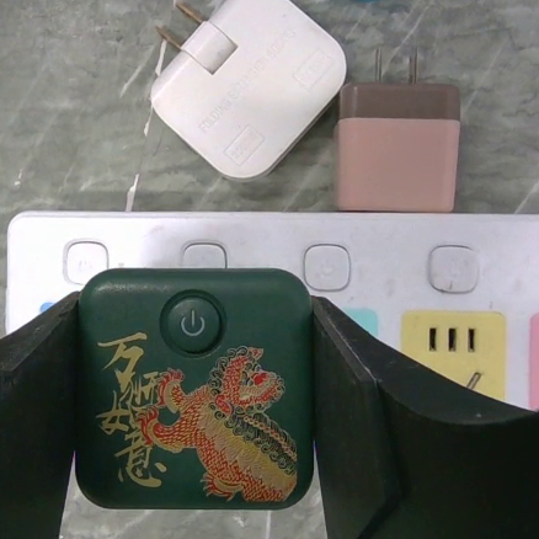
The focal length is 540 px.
breadth of the dark green cube-shaped plug at <196, 394>: 5.3 centimeters.
the white plug at <246, 86> width (real): 6.4 centimeters.
distant one of the dark green cube-shaped plug at <196, 394>, the white plug at <246, 86>: The white plug.
